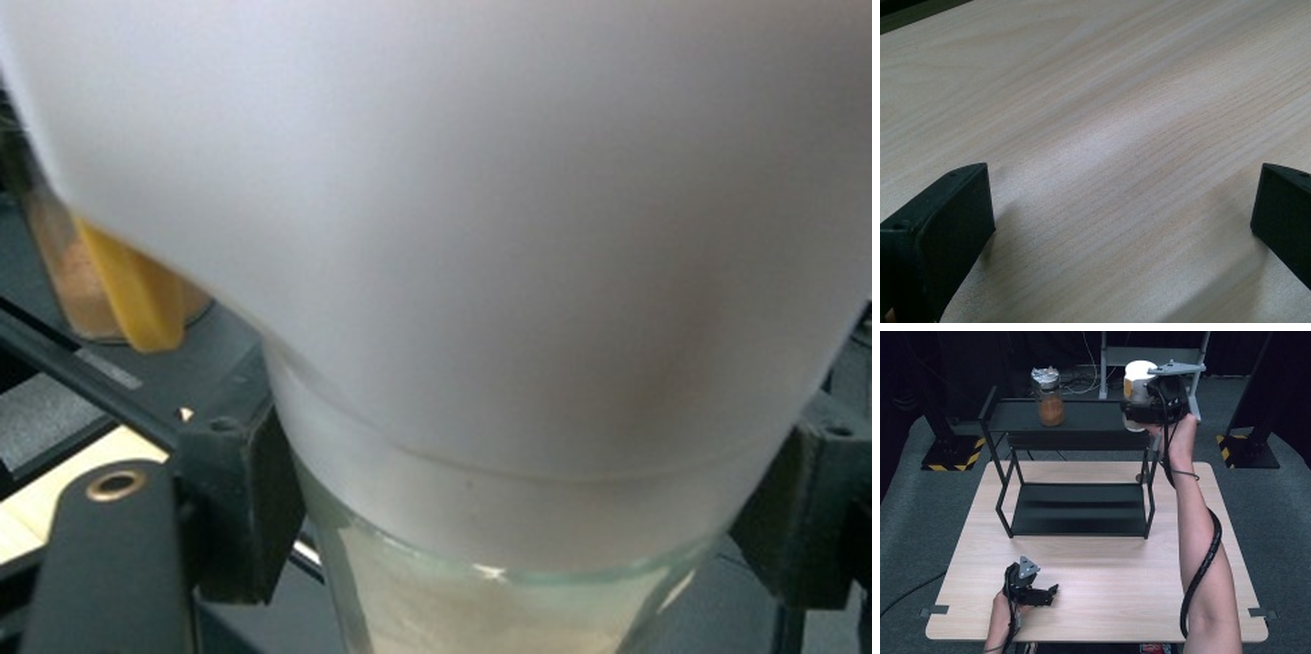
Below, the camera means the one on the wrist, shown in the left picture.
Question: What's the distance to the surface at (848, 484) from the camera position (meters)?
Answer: 0.071

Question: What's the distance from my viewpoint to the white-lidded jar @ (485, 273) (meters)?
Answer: 0.044

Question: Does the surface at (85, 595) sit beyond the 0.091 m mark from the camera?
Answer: No

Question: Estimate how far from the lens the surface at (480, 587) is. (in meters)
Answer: 0.070

